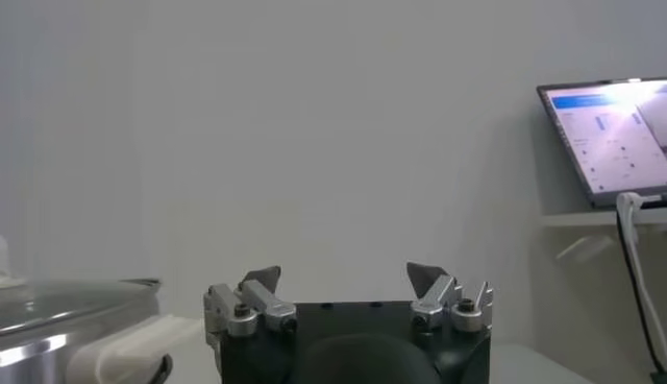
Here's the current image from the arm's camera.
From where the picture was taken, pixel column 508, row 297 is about 62.8 cm away.
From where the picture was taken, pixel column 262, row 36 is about 62.8 cm away.
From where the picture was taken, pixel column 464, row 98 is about 65.7 cm away.
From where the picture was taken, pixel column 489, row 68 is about 66.7 cm away.
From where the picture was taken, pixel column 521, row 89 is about 67.0 cm away.
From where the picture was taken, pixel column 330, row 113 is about 63.1 cm away.
